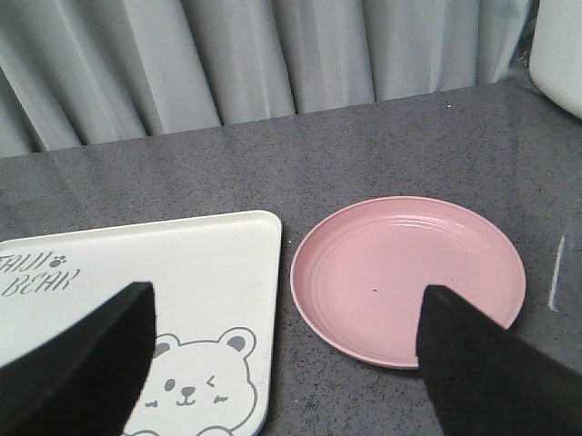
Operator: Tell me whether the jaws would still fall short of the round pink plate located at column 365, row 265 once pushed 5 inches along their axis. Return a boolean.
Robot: true
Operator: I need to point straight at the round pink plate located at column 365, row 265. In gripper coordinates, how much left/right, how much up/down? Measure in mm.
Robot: right by 77 millimetres; down by 143 millimetres
